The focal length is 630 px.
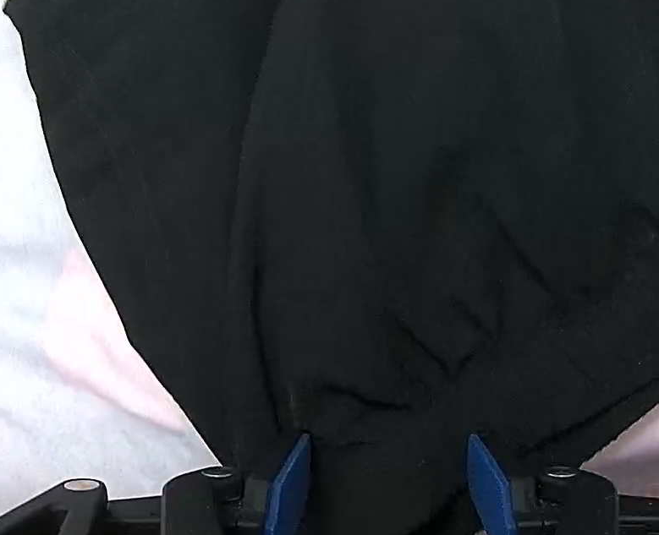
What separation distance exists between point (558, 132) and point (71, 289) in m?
0.146

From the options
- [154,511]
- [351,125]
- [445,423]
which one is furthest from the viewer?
[351,125]

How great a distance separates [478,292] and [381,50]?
0.073m

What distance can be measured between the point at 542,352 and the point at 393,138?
0.068 m

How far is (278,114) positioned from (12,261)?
0.098 metres

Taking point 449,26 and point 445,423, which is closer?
point 445,423

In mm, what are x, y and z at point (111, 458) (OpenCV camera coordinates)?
(-62, 53, 165)

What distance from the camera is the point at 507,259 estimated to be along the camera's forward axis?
156mm

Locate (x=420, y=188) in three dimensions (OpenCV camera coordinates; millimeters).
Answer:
(23, -21, 161)

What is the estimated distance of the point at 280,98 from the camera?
0.170 metres

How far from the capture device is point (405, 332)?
154 mm

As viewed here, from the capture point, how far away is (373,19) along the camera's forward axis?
0.567 ft

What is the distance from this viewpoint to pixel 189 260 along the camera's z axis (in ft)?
0.556

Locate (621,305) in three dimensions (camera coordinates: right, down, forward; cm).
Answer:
(7.3, 0.9, 14.6)

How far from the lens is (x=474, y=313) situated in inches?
5.98

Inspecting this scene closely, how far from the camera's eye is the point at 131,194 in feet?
0.589

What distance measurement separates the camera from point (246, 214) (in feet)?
0.540

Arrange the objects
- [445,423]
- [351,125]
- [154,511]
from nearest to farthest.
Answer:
1. [154,511]
2. [445,423]
3. [351,125]

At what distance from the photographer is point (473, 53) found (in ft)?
0.542

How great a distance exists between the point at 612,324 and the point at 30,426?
0.539 feet

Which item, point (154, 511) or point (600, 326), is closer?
point (154, 511)

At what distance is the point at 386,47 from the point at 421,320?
0.077 m
